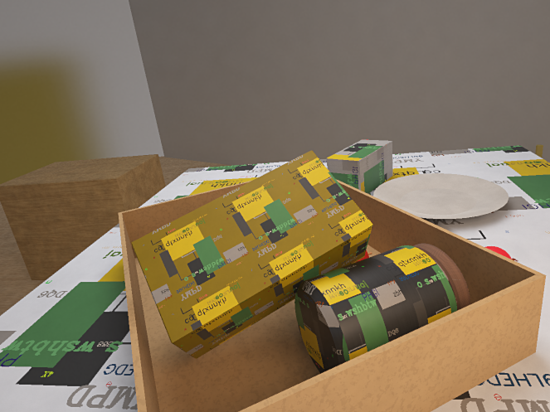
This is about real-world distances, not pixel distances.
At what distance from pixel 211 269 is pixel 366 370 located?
0.442ft

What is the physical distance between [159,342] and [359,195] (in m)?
0.294

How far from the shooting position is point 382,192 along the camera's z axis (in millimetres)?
658

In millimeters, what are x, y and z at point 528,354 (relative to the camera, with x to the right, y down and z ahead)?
(209, 123, 318)

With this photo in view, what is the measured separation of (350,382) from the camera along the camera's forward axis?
24.2 centimetres

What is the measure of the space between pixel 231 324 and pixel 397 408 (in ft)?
0.448

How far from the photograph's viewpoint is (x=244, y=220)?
328 millimetres

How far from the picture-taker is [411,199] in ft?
2.108

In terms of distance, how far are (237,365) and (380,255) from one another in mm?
159

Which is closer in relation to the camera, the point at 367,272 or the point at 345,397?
the point at 345,397

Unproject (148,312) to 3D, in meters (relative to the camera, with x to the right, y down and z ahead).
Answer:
(-0.141, 0.120, 0.443)

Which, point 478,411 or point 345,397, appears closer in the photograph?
point 345,397

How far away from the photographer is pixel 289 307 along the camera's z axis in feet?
1.373

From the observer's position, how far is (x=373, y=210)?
0.486m

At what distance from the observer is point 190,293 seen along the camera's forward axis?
30.0 centimetres

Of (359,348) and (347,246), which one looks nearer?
(359,348)

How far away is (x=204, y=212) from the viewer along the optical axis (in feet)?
1.100
